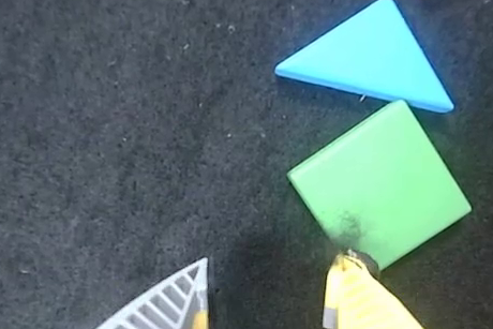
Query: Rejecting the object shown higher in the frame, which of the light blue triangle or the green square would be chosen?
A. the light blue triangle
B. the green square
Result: B
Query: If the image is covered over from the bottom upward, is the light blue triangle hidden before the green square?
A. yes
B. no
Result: B
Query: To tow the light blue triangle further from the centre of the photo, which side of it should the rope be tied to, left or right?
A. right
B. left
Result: A
